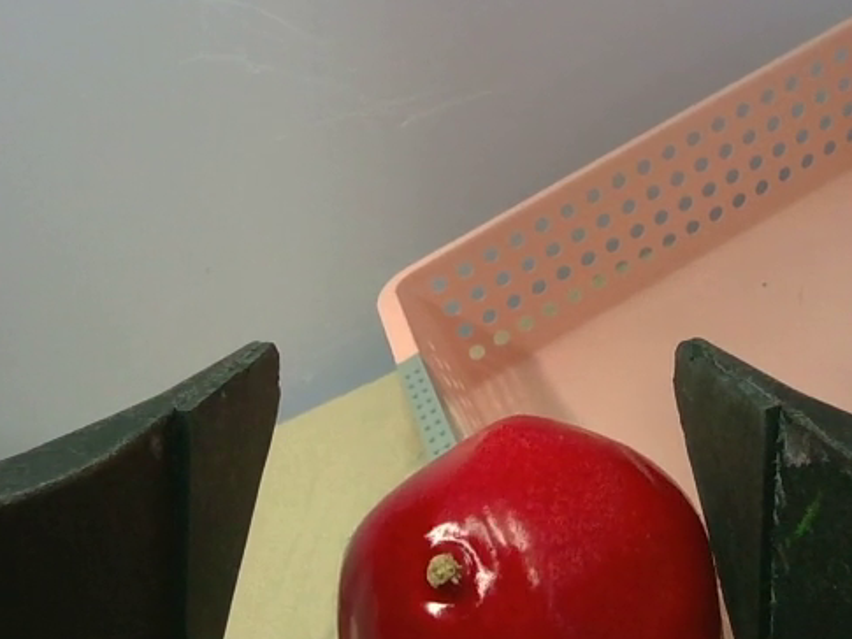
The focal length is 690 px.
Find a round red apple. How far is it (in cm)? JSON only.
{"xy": [536, 559], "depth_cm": 10.0}
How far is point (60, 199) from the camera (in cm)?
36.9
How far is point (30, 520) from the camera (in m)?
0.07
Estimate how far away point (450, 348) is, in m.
0.35
